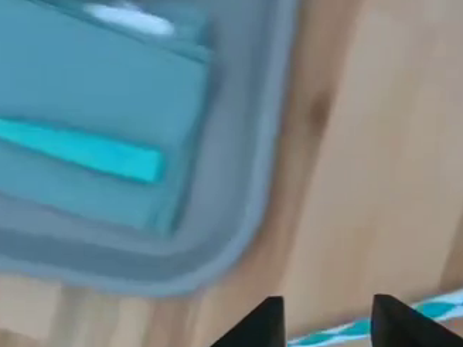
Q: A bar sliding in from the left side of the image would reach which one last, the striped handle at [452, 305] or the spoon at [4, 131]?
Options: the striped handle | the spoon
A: the striped handle
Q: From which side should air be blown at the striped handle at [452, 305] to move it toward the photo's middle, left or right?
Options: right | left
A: right
